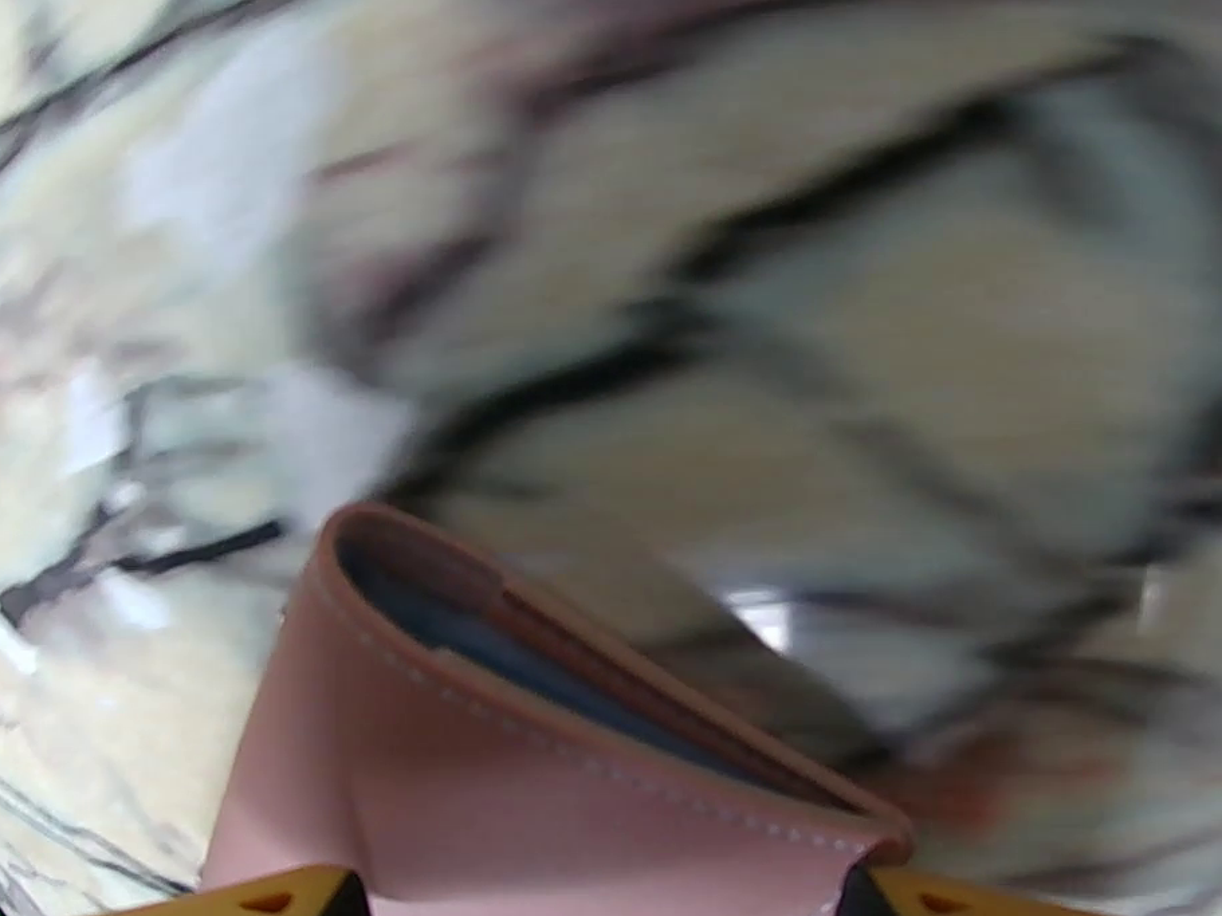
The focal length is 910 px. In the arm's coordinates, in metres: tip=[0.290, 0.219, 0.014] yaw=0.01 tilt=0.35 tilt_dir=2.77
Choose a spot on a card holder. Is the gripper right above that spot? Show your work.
Card holder: pixel (561, 777)
Going straight down, the gripper lands at: (633, 845)
Error right in the image ≈ -0.006 m
Error up in the image ≈ 0.013 m
Image right, in the arm's axes = (cos(yaw), sin(yaw)) = (cos(0.01), sin(0.01)) = (1.000, 0.010)
Image up, in the arm's axes = (-sin(yaw), cos(yaw)) = (-0.010, 1.000)
Move = error right · image right + error up · image up = -0.006 · (1.000, 0.010) + 0.013 · (-0.010, 1.000) = (-0.006, 0.013) m
Target = tip + move = (0.290, 0.219) + (-0.006, 0.013) = (0.284, 0.232) m
Length of the move = √((-0.006)² + 0.013²) = 0.014 m
Lined up (within 0.02 m)? 0.014 < 0.02, so yes
